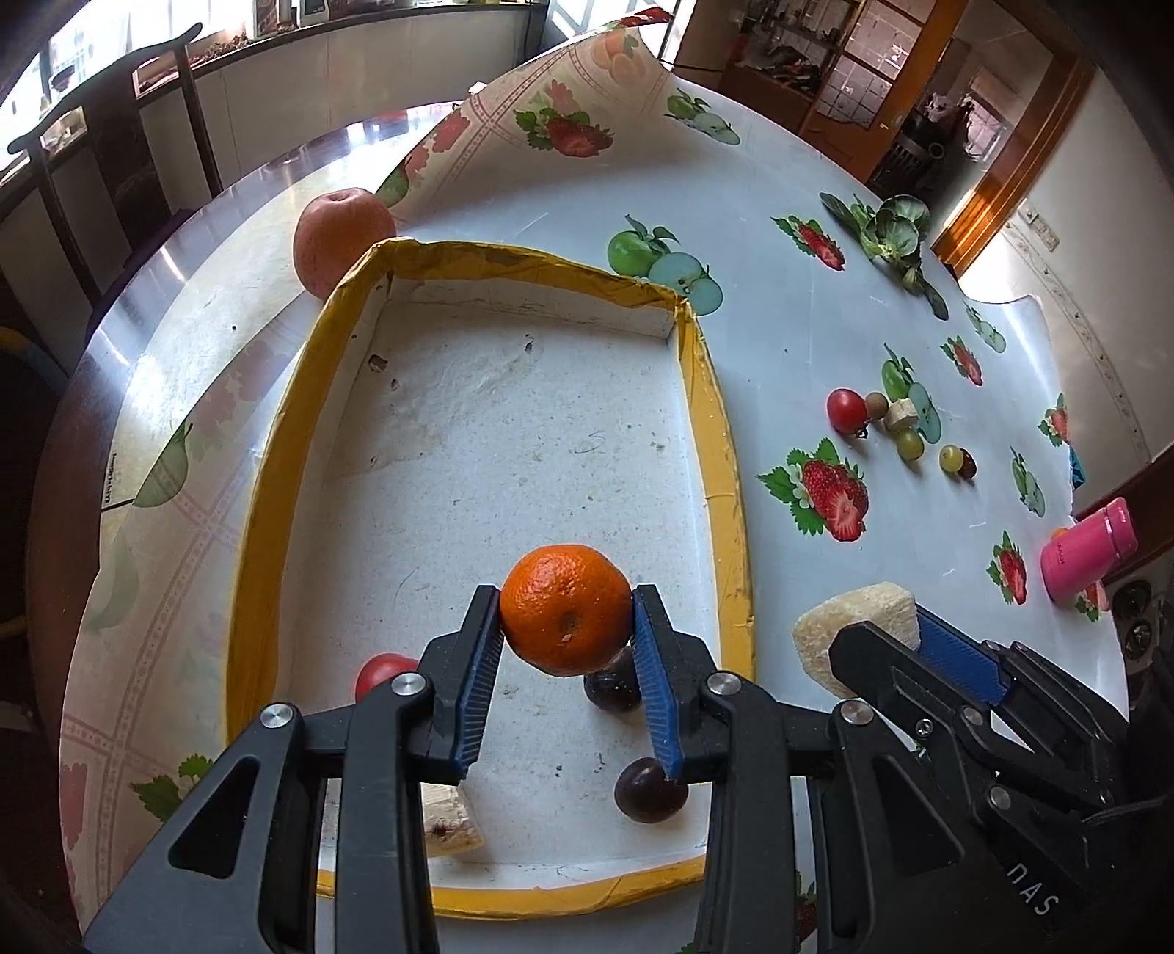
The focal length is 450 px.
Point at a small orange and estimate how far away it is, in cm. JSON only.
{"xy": [564, 597], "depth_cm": 10.7}
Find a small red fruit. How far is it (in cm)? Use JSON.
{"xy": [845, 405], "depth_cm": 26.5}
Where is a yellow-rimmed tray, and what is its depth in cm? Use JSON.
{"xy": [478, 405], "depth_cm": 22.8}
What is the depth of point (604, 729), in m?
0.17
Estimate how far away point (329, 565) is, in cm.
17.7
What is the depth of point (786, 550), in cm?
23.0
